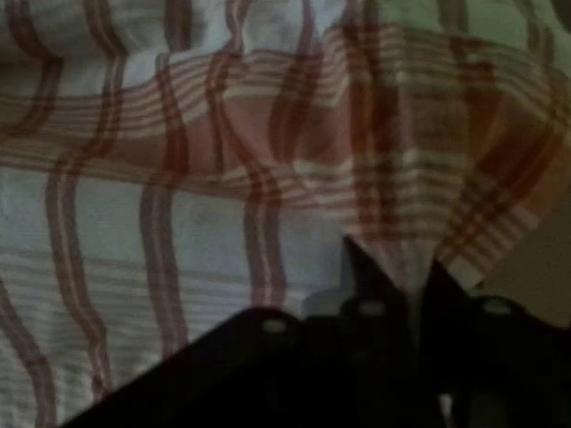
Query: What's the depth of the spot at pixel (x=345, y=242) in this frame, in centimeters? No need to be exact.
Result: roughly 16 centimeters
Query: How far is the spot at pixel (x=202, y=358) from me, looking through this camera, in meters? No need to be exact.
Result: roughly 0.11 meters
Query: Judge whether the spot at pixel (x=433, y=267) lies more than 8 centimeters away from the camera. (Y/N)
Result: Y
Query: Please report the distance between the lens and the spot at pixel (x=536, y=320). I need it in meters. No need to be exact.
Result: roughly 0.13 meters
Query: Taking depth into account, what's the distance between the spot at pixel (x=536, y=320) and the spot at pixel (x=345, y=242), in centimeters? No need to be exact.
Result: roughly 5 centimeters
